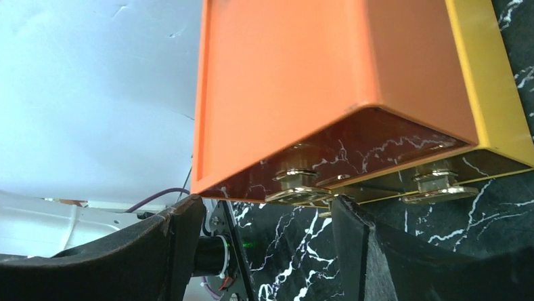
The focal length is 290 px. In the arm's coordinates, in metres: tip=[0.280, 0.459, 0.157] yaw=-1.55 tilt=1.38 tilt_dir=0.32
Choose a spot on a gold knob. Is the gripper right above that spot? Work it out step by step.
Gold knob: at (298, 183)
Going straight down, the gripper lands at: (420, 220)
Gap right in the picture ≈ 0.009 m (as if seen from straight overhead; perspective puts the point's pixel left of the landing spot)
Gap up in the picture ≈ 0.009 m
Picture right, in the arm's axes = (cos(yaw), sin(yaw)) = (cos(-1.55), sin(-1.55)) = (0.021, -1.000)
Picture up, in the arm's axes = (-sin(yaw), cos(yaw)) = (1.000, 0.021)
Move = gap right * picture right + gap up * picture up = 0.009 * (0.021, -1.000) + 0.009 * (1.000, 0.021) = (0.009, -0.009) m
Target = tip + move = (0.280, 0.459) + (0.009, -0.009) = (0.289, 0.450) m
Length of the move = sqrt(0.009^2 + (-0.009)^2) = 0.013 m
Lined up (within 0.02 m)? 0.013 < 0.02, so yes
